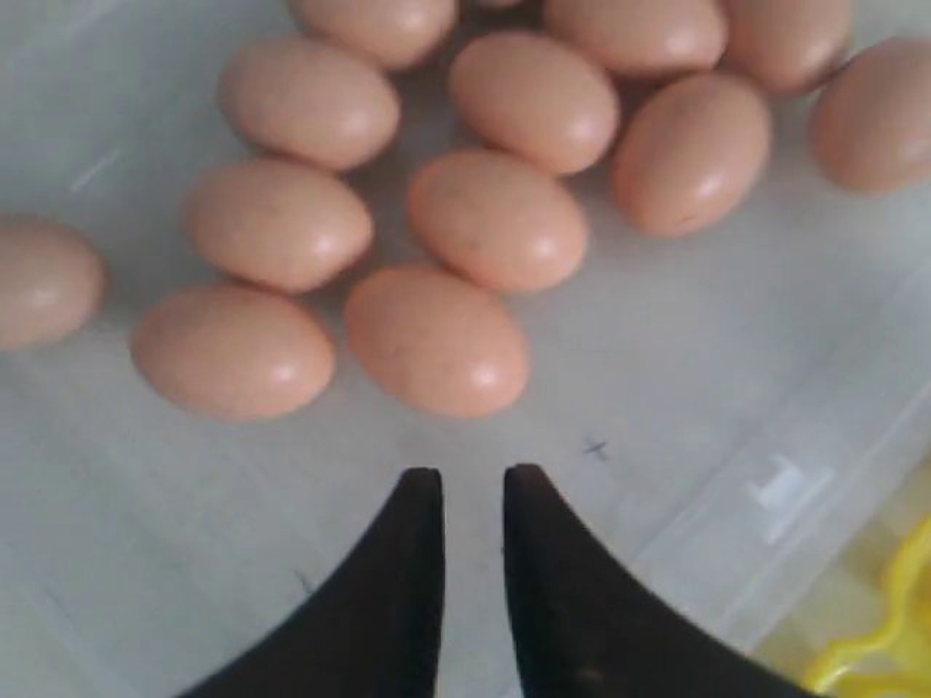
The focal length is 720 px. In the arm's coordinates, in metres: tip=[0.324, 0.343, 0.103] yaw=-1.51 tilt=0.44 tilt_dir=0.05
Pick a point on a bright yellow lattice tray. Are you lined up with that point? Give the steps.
Bright yellow lattice tray: pixel (888, 662)
Going straight down, the gripper lands at: (459, 451)
Offset right in the image ≈ 0.132 m
Offset up in the image ≈ -0.060 m
Image right, in the arm's axes = (cos(yaw), sin(yaw)) = (cos(-1.51), sin(-1.51)) = (0.061, -0.998)
Image up, in the arm's axes = (-sin(yaw), cos(yaw)) = (0.998, 0.061)
Move = offset right × image right + offset up × image up = 0.132 × (0.061, -0.998) + (-0.060) × (0.998, 0.061) = (-0.052, -0.135) m
Goal = tip + move = (0.324, 0.343) + (-0.052, -0.135) = (0.272, 0.208) m
Length of the move = √((-0.052)² + (-0.135)²) = 0.145 m
Lined up (within 0.02 m)? 0.145 ≥ 0.02, so no
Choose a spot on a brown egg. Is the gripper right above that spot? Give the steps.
Brown egg: pixel (431, 335)
Going straight down, the gripper lands at: (459, 451)
Offset right in the image ≈ -0.010 m
Offset up in the image ≈ 0.037 m
Image right, in the arm's axes = (cos(yaw), sin(yaw)) = (cos(-1.51), sin(-1.51)) = (0.061, -0.998)
Image up, in the arm's axes = (-sin(yaw), cos(yaw)) = (0.998, 0.061)
Move = offset right × image right + offset up × image up = -0.010 × (0.061, -0.998) + 0.037 × (0.998, 0.061) = (0.036, 0.012) m
Goal = tip + move = (0.324, 0.343) + (0.036, 0.012) = (0.360, 0.355) m
Length of the move = √(0.036² + 0.012²) = 0.038 m
Lined up (within 0.02 m)? 0.038 ≥ 0.02, so no
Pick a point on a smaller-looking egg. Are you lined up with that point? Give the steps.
Smaller-looking egg: pixel (53, 272)
Going straight down, the gripper lands at: (459, 451)
Offset right in the image ≈ -0.120 m
Offset up in the image ≈ 0.053 m
Image right, in the arm's axes = (cos(yaw), sin(yaw)) = (cos(-1.51), sin(-1.51)) = (0.061, -0.998)
Image up, in the arm's axes = (-sin(yaw), cos(yaw)) = (0.998, 0.061)
Move = offset right × image right + offset up × image up = -0.120 × (0.061, -0.998) + 0.053 × (0.998, 0.061) = (0.046, 0.123) m
Goal = tip + move = (0.324, 0.343) + (0.046, 0.123) = (0.370, 0.466) m
Length of the move = √(0.046² + 0.123²) = 0.131 m
Lined up (within 0.02 m)? 0.131 ≥ 0.02, so no
